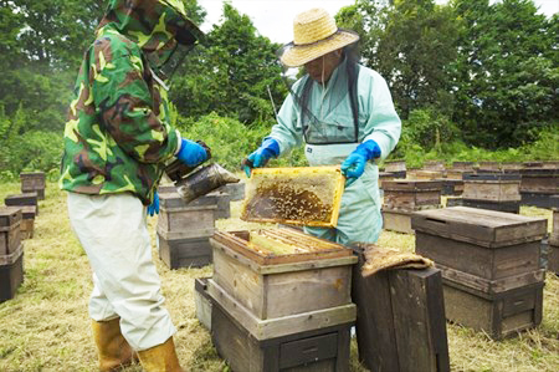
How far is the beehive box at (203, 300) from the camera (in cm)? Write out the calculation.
Opposite edges: (206, 277), (208, 331)
Physical size ~ 39.3 cm
Apparent size = sqrt((208 - 206)**2 + (331 - 277)**2) = 54 px
Focal length ~ 410 px
Distance from the camera = focal length * physical size / apparent size = 410 * 39.3 / 54 = 298.4 cm
